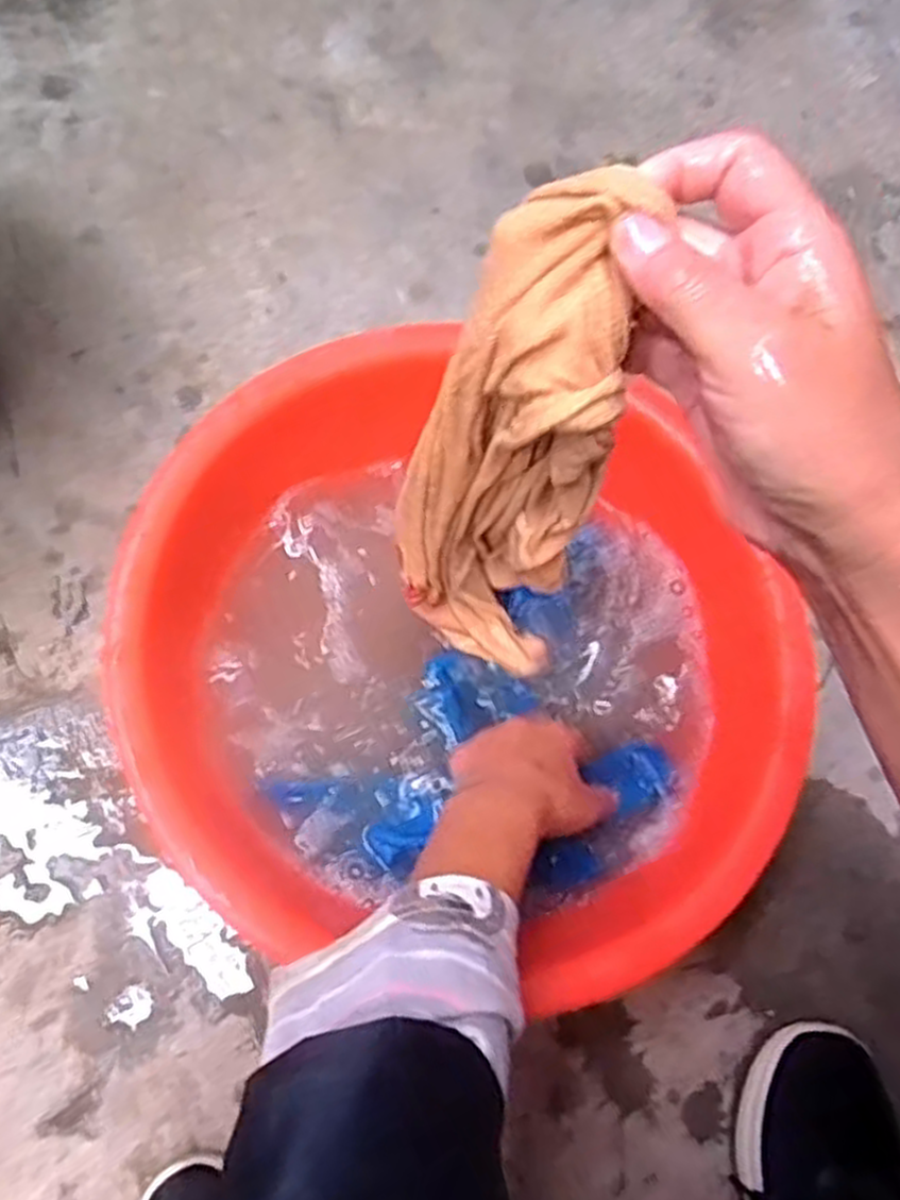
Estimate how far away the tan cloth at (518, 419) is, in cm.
41.5
